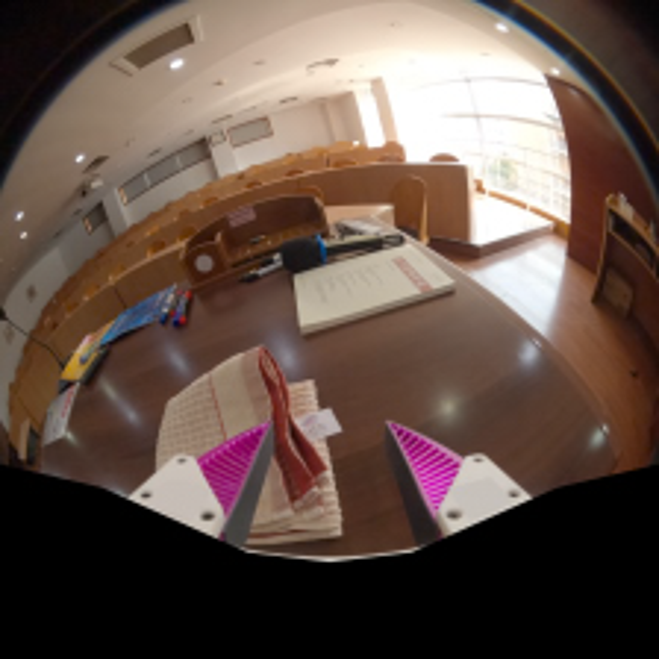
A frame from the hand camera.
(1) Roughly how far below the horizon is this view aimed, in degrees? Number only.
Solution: 40
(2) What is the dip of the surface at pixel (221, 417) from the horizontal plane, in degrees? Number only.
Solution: 28
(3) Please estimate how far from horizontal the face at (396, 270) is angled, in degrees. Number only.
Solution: 1
